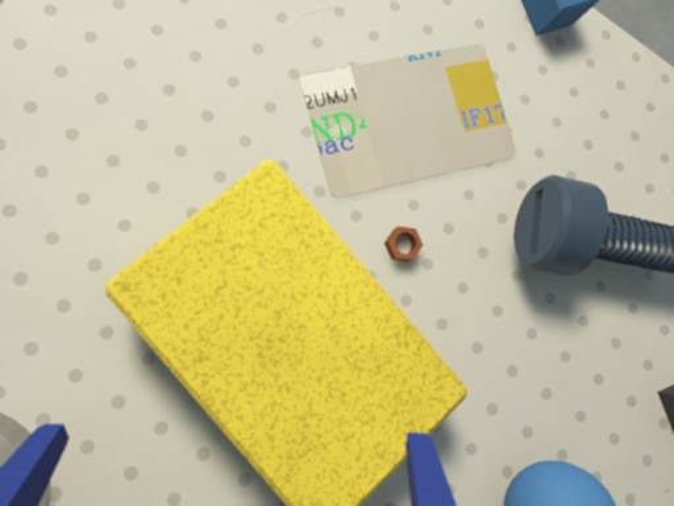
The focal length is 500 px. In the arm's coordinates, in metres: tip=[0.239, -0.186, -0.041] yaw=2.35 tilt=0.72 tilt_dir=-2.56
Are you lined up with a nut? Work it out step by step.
Nut: pixel (411, 236)
Where the gripper would land if lowered vertically: (239, 405)
Gap right in the image ≈ 0.065 m
Gap up in the image ≈ 0.062 m
Image right, in the arm's axes = (cos(yaw), sin(yaw)) = (cos(2.35), sin(2.35)) = (-0.703, 0.711)
Image up, in the arm's axes = (-sin(yaw), cos(yaw)) = (-0.711, -0.703)
Move = gap right × image right + gap up × image up = 0.065 × (-0.703, 0.711) + 0.062 × (-0.711, -0.703) = (-0.090, 0.003) m
Target = tip + move = (0.239, -0.186) + (-0.090, 0.003) = (0.149, -0.183) m
Distance to move = √((-0.090)² + 0.003²) = 0.090 m
Lined up (within 0.02 m)? 0.090 ≥ 0.02, so no
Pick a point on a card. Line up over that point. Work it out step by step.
Card: pixel (407, 119)
Where the gripper would land if lowered vertically: (239, 405)
Gap right in the image ≈ 0.064 m
Gap up in the image ≈ 0.114 m
Image right, in the arm's axes = (cos(yaw), sin(yaw)) = (cos(2.35), sin(2.35)) = (-0.703, 0.711)
Image up, in the arm's axes = (-sin(yaw), cos(yaw)) = (-0.711, -0.703)
Move = gap right × image right + gap up × image up = 0.064 × (-0.703, 0.711) + 0.114 × (-0.711, -0.703) = (-0.126, -0.035) m
Target = tip + move = (0.239, -0.186) + (-0.126, -0.035) = (0.113, -0.221) m
Distance to move = √((-0.126)² + (-0.035)²) = 0.131 m
Already lined up (within 0.02 m)? 0.131 ≥ 0.02, so no
